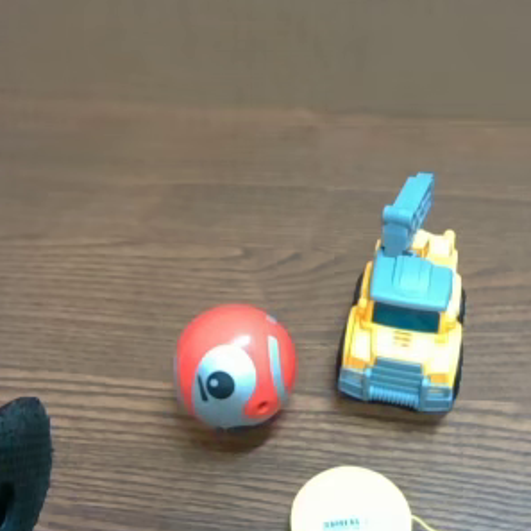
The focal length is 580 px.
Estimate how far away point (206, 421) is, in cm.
26.2
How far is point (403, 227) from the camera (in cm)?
30.0
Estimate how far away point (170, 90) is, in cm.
61.9
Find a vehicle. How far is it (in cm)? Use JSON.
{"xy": [399, 353], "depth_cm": 27.5}
